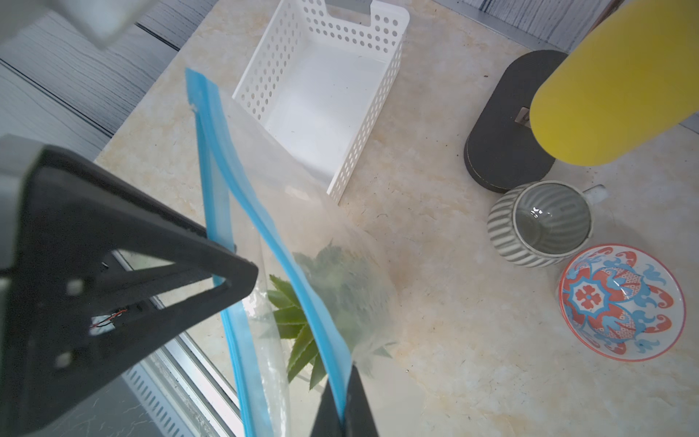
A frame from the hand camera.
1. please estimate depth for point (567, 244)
275 mm.
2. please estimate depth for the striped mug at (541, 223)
292 mm.
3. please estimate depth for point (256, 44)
473 mm.
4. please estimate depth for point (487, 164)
351 mm.
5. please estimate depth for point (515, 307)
334 mm.
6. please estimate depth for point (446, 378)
338 mm.
